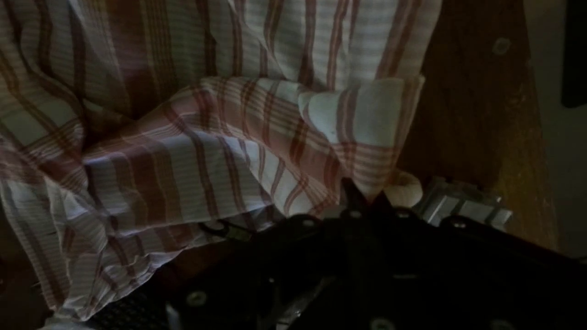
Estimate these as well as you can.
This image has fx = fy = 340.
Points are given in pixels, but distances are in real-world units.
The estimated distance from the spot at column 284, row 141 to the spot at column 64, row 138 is 224 millimetres.
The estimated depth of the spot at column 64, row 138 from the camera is 310 millimetres.
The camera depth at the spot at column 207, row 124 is 305 millimetres.
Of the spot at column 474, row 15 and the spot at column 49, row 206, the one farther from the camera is the spot at column 49, row 206.
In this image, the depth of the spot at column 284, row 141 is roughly 220 millimetres.
